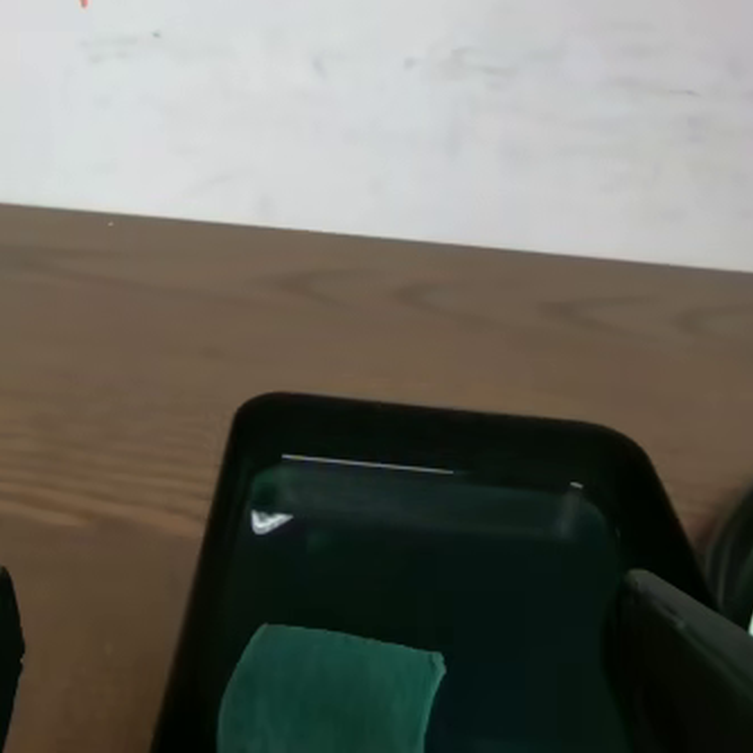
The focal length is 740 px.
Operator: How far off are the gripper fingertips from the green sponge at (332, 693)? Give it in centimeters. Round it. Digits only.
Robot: 15
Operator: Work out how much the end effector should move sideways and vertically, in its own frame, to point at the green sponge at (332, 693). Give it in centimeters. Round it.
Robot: right: 1, down: 13
